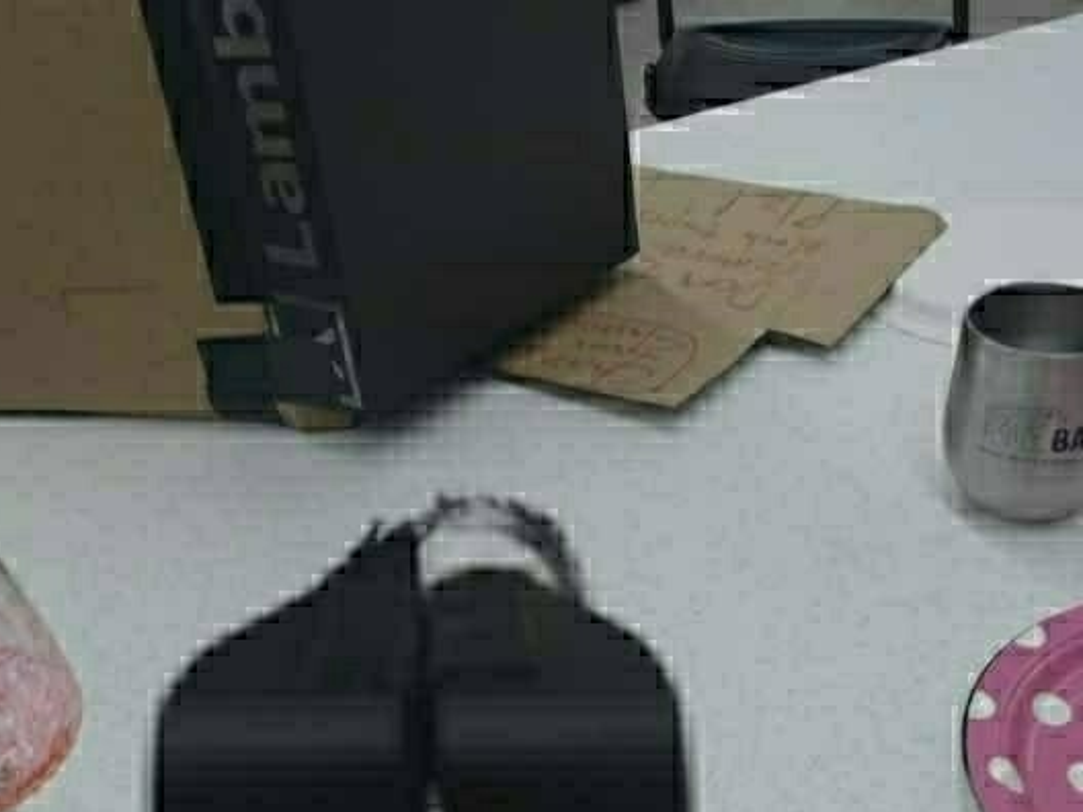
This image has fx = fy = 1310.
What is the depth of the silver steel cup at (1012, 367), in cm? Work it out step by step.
Real size ~ 11.9 cm
Edges: (1012, 283), (1012, 519)
Size in the image = 519 - 283 = 236 px
Distance = focal length * real size / size in the image = 1310 * 11.9 / 236 = 66.1 cm
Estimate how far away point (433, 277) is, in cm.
75.3
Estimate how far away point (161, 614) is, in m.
0.684
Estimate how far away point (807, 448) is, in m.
0.734
